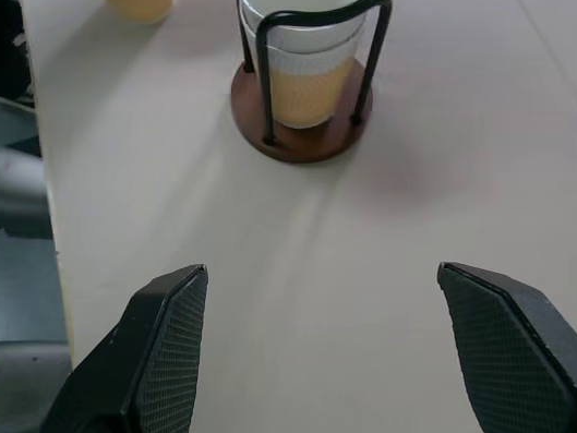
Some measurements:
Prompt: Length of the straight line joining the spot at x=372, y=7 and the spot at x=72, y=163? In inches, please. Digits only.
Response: 9.3

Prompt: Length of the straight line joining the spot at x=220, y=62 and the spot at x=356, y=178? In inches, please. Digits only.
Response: 5.7

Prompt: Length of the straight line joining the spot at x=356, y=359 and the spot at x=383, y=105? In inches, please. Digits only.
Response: 7.5

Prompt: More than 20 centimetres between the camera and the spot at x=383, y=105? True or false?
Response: True

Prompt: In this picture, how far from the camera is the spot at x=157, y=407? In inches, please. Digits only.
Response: 2.6

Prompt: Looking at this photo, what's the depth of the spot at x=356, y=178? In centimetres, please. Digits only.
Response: 31.8

